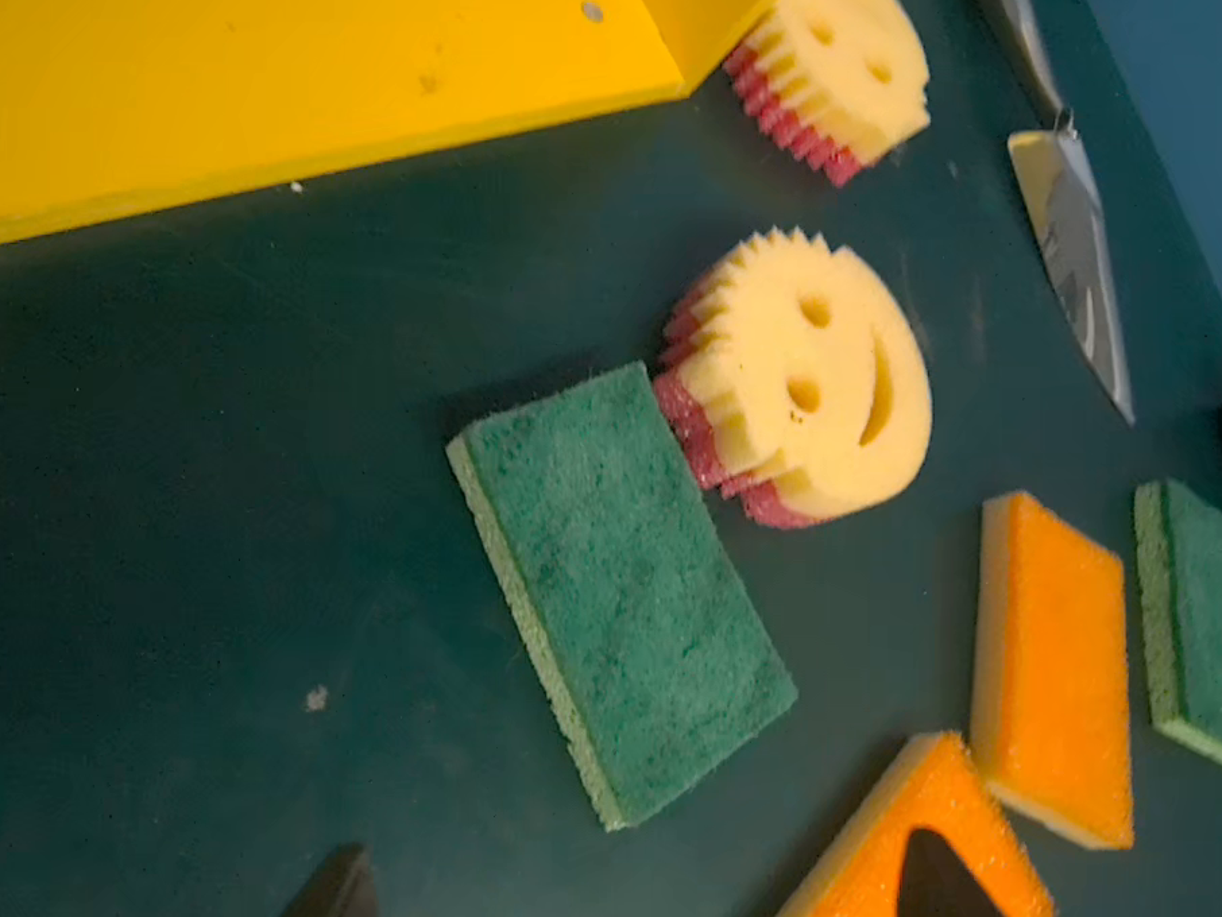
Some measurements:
Scanning the image from left to right, is the orange-topped sponge at pixel <1054, 620> passed before the green sponge at pixel <649, 649>?
Answer:
no
If you stuck a marker halfway between the orange-topped sponge at pixel <1054, 620> and the green sponge at pixel <649, 649>, which side of the marker would the orange-topped sponge at pixel <1054, 620> be on, left or right?
Answer:
right
